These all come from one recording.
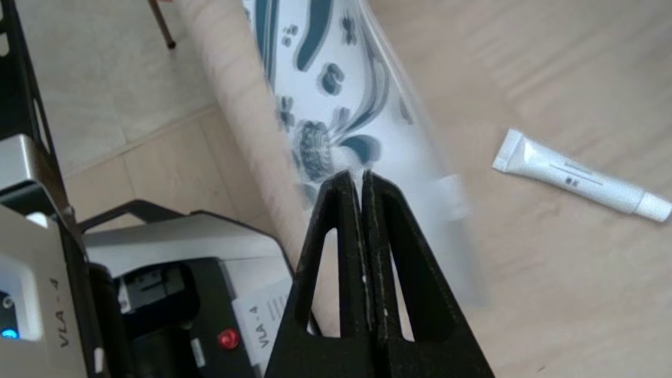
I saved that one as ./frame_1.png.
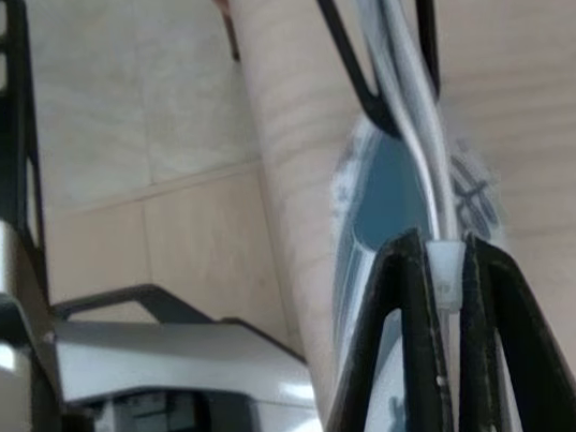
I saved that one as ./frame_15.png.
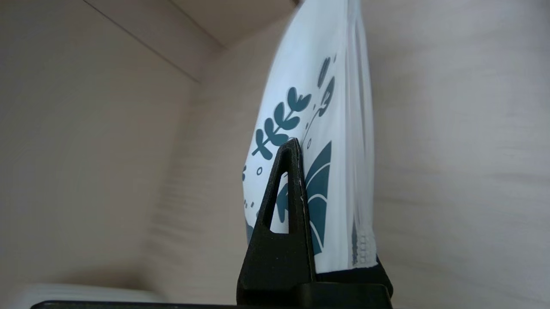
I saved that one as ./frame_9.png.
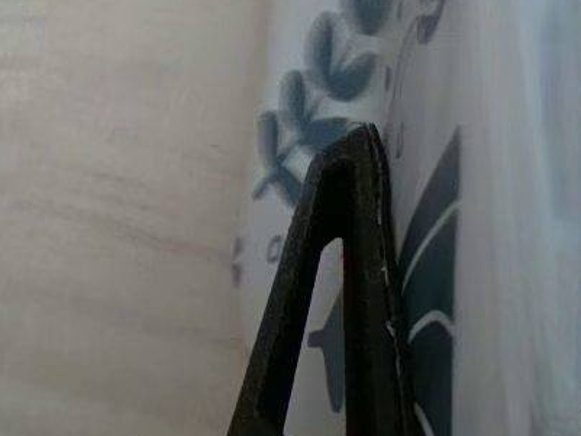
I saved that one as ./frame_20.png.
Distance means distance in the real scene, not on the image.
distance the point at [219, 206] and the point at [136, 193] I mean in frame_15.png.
17.1 centimeters

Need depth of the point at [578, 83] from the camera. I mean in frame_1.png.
24.0 centimeters

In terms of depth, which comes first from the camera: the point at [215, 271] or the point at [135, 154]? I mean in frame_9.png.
The point at [215, 271]

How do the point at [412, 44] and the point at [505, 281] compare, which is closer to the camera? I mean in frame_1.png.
The point at [505, 281]

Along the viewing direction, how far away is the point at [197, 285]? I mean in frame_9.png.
23.9 centimeters

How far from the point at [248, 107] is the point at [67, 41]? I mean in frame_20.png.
4.4 centimeters

